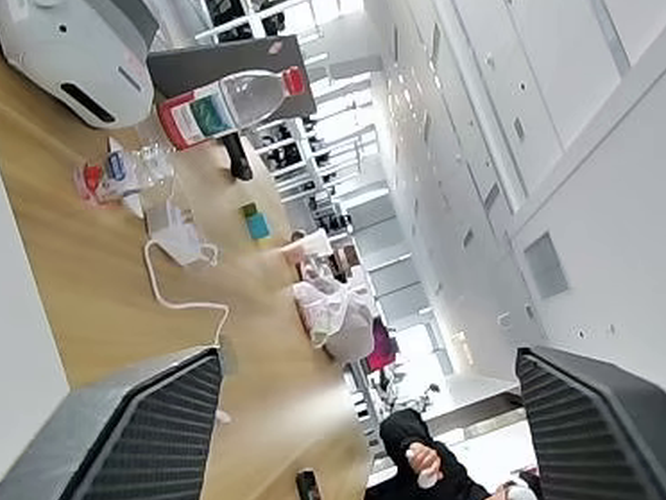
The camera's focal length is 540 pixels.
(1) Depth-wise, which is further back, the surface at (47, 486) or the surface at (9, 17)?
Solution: the surface at (9, 17)
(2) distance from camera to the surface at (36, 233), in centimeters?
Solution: 41.9 centimeters
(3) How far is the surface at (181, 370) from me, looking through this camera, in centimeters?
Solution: 8.8 centimeters
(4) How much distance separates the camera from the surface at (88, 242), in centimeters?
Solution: 49.0 centimeters
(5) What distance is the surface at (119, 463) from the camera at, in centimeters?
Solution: 6.6 centimeters
